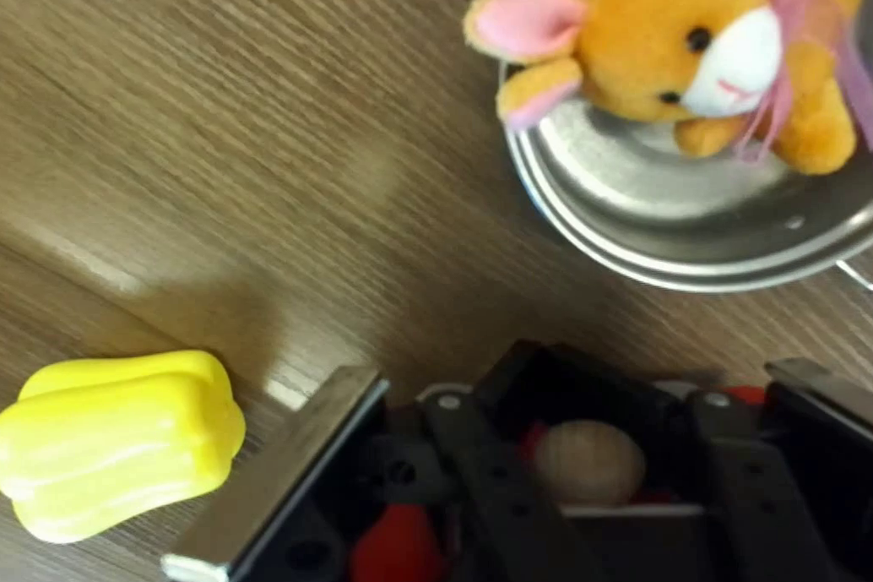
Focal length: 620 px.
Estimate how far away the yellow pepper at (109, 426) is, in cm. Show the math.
True size ≈ 4.6 cm
Edges: (84, 359), (141, 512)
Size in the image = sqrt((141 - 84)^2 + (512 - 359)^2) = 163 px
Distance from the camera = focal length * true size / size in the image = 620 * 4.6 / 163 = 17.5 cm
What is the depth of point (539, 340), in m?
0.181
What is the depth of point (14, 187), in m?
0.169
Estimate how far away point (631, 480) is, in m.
0.108
